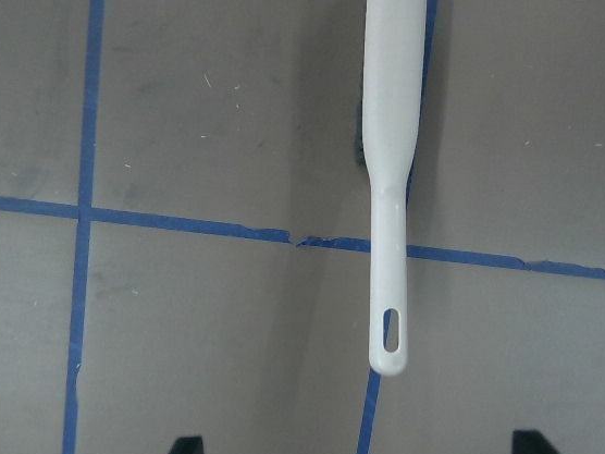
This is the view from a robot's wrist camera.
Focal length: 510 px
Looking at the brush handle at (387, 231), how wide is it? 2.3 centimetres.
Let me know the length of the brush handle at (387, 231). 12.0 centimetres.
Depth to the brush handle at (387, 231), please. 32.7 centimetres.
